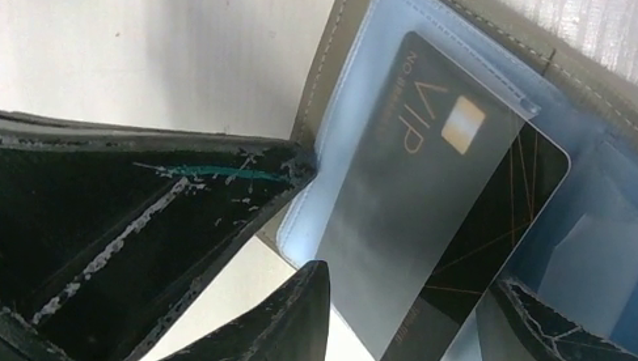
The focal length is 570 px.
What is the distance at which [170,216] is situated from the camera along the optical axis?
6.15 inches

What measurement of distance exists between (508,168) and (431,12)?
0.045 metres

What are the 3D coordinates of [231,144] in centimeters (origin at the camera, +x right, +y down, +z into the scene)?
(-2.3, -1.0, 16.0)

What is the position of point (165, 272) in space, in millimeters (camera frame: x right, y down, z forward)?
(-39, 25, 156)

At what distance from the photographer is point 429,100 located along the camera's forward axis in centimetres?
13.9

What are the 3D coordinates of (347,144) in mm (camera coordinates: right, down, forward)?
(9, -10, 167)

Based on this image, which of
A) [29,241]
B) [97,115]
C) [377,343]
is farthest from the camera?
[97,115]

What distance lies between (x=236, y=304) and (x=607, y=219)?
142 millimetres

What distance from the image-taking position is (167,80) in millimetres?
214

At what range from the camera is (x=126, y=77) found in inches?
9.03

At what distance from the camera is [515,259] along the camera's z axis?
0.451 feet

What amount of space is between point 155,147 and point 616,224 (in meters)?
0.114

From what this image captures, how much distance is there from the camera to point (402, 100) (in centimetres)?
14.6

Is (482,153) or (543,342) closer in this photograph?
(543,342)

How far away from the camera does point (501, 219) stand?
130mm

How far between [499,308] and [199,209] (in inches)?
3.44

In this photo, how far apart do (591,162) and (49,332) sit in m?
0.130

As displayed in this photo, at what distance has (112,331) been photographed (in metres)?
0.147

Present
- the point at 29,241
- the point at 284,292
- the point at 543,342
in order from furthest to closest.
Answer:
1. the point at 29,241
2. the point at 284,292
3. the point at 543,342

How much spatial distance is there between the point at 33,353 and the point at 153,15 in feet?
0.402

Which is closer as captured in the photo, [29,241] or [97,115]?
[29,241]

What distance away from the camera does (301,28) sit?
170mm
